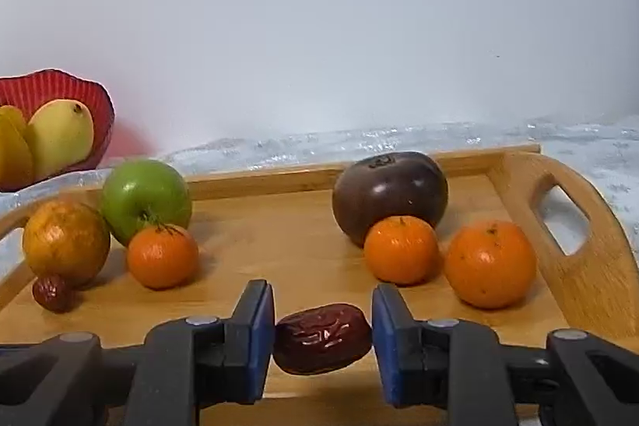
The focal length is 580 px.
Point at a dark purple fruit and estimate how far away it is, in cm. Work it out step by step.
Pixel: (382, 186)
Endpoints: (333, 210), (446, 180)
Size in pixels = sqrt((446 - 333)^2 + (210 - 180)^2) = 117 px
Actual size ≈ 6.6 cm
Distance = focal length * actual size / size in pixels = 580 * 6.6 / 117 = 32.7 cm
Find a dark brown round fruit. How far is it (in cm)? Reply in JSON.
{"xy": [49, 291], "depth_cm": 28.9}
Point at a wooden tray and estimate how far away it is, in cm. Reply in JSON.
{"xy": [265, 224], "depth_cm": 38.3}
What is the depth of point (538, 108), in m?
0.733
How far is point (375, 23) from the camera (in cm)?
71.4
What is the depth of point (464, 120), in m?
0.742
